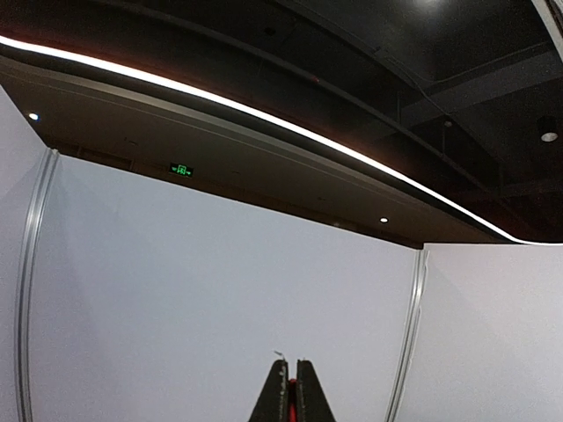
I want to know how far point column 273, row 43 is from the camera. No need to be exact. Close to 221 centimetres.
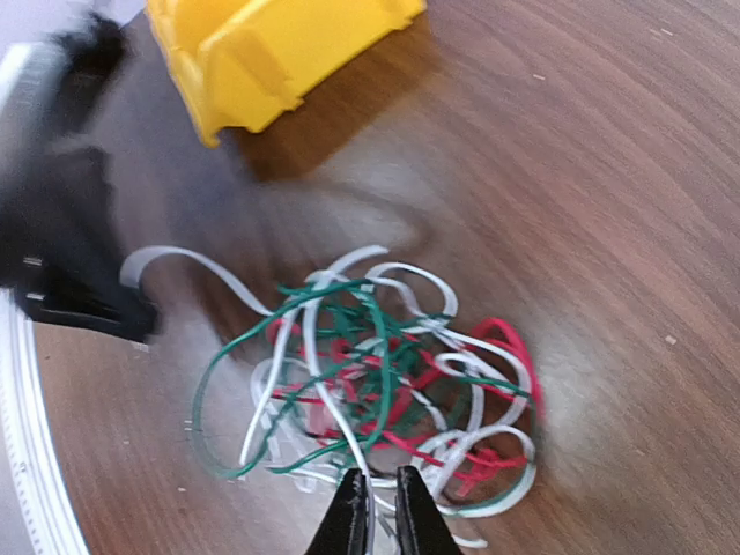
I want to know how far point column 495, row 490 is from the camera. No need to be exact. Close to 14 centimetres.
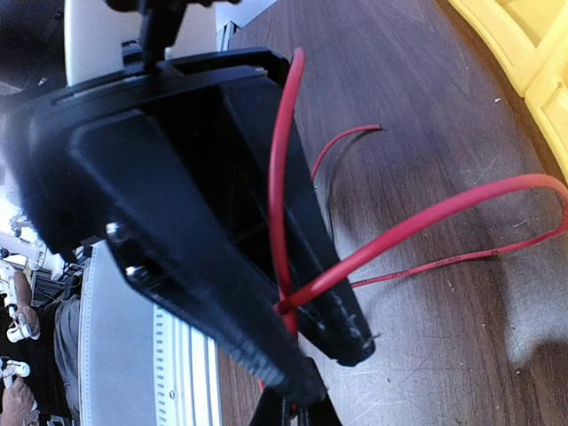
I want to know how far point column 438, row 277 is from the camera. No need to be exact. Close to 16 centimetres.
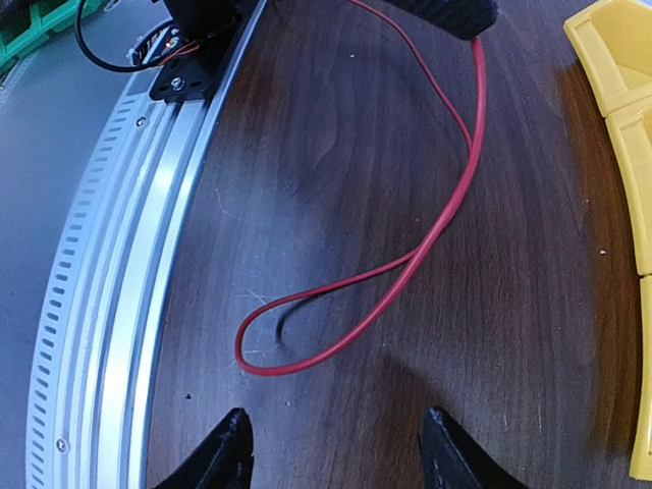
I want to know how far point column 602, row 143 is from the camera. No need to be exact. Close to 21 centimetres.
